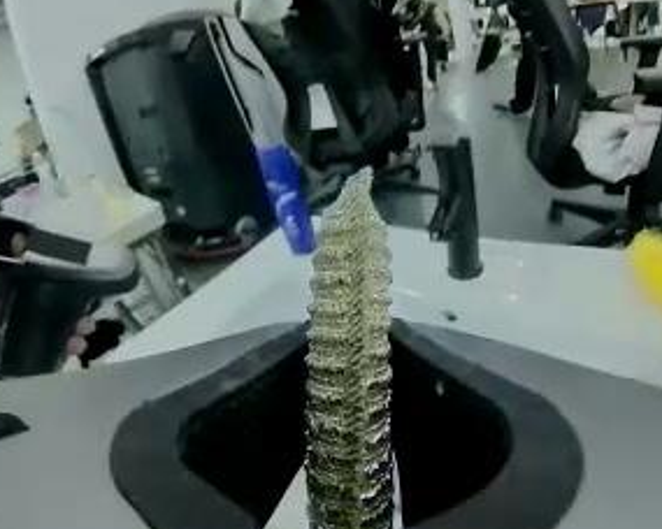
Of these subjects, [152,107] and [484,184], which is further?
[484,184]

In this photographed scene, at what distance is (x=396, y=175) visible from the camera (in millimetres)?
1705

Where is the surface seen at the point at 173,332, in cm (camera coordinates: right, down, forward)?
(-21.9, 10.3, 49.2)

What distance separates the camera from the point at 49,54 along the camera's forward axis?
3.787ft

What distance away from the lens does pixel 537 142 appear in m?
0.763

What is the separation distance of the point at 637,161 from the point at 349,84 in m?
0.909

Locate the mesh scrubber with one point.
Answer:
(347, 258)

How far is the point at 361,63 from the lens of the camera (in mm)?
1008

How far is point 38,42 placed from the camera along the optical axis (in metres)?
1.096

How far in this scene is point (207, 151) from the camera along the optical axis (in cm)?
138.0

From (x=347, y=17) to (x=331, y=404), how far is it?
1.111 meters

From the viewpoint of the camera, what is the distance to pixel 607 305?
0.327 m

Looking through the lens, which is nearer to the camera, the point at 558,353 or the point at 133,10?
the point at 558,353

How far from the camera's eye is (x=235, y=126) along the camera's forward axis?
1451 millimetres

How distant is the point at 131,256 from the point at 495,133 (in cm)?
229.0

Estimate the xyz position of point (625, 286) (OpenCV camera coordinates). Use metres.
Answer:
(0.323, 0.046, 0.327)

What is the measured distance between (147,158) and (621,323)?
5.439ft

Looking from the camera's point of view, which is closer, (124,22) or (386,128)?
(386,128)
